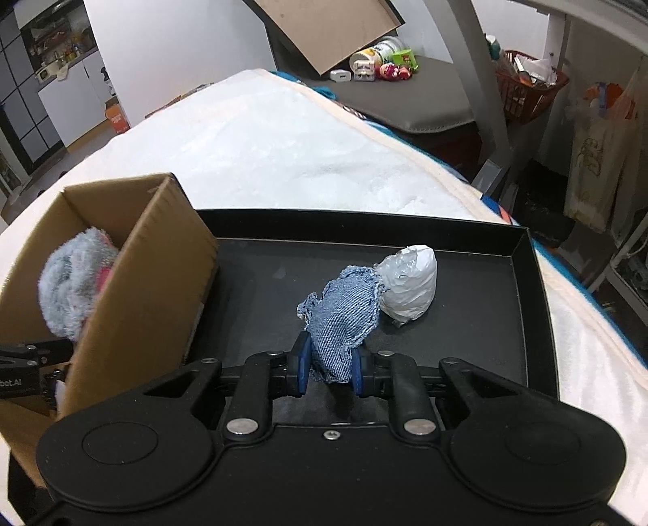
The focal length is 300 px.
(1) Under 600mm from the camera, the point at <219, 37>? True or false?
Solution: False
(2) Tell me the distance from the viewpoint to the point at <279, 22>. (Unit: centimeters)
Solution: 46.5cm
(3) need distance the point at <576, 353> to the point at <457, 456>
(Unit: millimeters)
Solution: 192mm
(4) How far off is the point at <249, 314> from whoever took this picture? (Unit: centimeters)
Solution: 21.4cm
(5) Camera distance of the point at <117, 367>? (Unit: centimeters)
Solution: 12.0cm
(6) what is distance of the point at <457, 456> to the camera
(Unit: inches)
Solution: 1.8in
